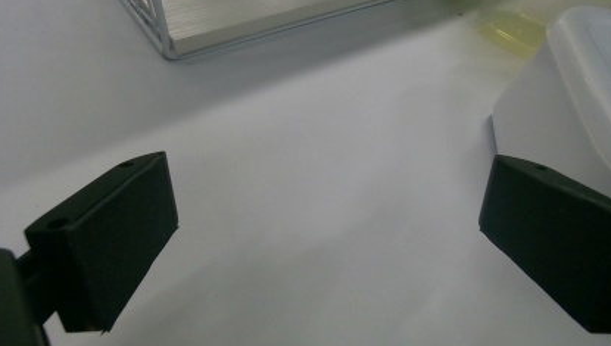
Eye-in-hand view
What's the distance to the spot at (557, 43) from the camera position, in centimetres? Just the number.
=> 14.0
Find the depth of the spot at (53, 34). (Unit: centimetres) Just the number.
=> 19.2
How much more depth does the spot at (52, 24) have than the spot at (327, 281), in centimetres? Just the number.
=> 6.8
Find which of the spot at (180, 312) and the spot at (105, 33) lies farther from the camera.
=> spot at (105, 33)
Distance, the spot at (327, 281) to the spot at (243, 122), in centimetres? Just the number.
=> 9.3
how far between the spot at (105, 33) and the spot at (52, 24)
(Unit: centimetres) Just the number.
=> 3.2
what depth is the spot at (243, 122) at
(Unit: centimetres) Just the number.
=> 17.2
